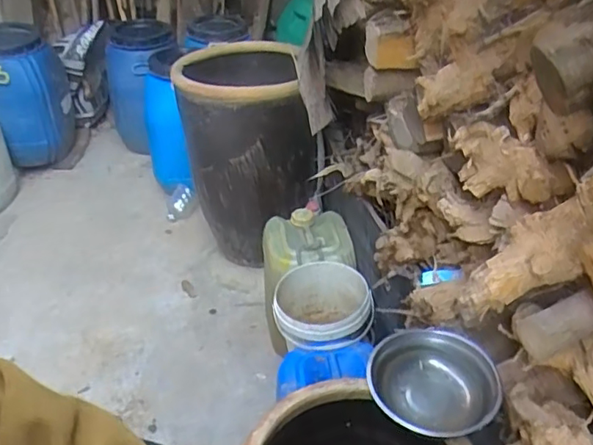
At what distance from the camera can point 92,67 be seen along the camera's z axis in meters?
2.725

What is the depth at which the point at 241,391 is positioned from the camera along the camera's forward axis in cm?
174.8

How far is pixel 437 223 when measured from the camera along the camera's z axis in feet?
3.639

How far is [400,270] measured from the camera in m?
1.188

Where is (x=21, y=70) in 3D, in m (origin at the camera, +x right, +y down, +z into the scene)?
(-1.152, -0.636, 2.452)

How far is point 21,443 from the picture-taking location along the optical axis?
0.892 ft

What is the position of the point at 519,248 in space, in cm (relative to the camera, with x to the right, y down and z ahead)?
(30.2, 3.5, 75.8)

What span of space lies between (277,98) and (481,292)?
972 mm

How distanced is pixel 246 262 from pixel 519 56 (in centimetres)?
135.1

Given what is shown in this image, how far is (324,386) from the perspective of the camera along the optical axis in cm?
91.6

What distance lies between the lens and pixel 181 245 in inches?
85.86

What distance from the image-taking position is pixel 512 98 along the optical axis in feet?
2.833

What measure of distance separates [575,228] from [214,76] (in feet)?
4.640

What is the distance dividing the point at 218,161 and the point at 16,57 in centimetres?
122.4

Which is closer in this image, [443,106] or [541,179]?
[541,179]

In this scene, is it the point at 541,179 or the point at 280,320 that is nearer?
the point at 541,179

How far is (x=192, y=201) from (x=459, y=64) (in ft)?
4.651

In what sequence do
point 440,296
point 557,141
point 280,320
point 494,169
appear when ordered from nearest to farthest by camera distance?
point 557,141
point 494,169
point 440,296
point 280,320

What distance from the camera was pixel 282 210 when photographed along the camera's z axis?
1.832 meters

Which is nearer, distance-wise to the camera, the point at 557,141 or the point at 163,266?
the point at 557,141

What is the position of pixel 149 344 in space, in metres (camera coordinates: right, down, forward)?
(-0.464, 0.386, 1.823)

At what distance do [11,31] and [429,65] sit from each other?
206.1 centimetres

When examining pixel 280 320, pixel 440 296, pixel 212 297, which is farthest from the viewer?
pixel 212 297
